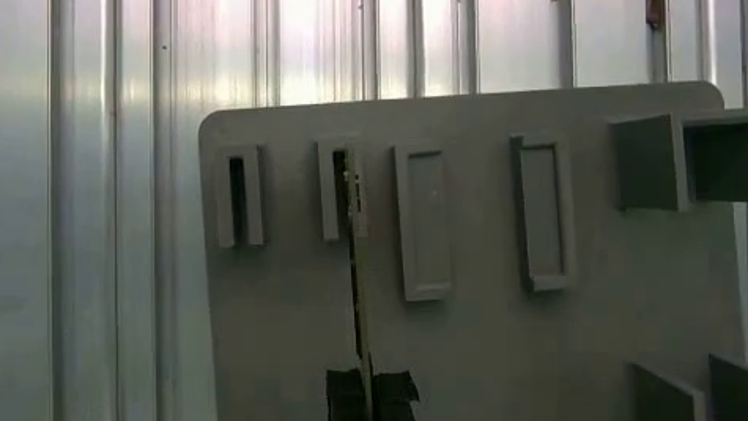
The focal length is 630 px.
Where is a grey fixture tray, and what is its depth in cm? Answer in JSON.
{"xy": [525, 292], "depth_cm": 23.8}
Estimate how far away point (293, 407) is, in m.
0.234
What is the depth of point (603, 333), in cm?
23.9
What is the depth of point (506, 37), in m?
0.250
